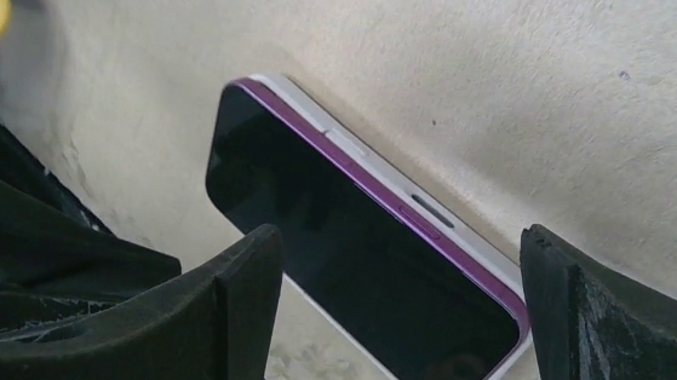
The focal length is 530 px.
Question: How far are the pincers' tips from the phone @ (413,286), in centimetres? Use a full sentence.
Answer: Measured from the fingertips, the phone @ (413,286) is 4.6 cm away.

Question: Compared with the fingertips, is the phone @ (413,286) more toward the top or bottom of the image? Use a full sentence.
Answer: The phone @ (413,286) is closer to the bottom edge than the fingertips.

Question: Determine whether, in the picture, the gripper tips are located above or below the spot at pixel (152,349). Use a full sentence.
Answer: The gripper tips appear above the spot at pixel (152,349) in the picture.

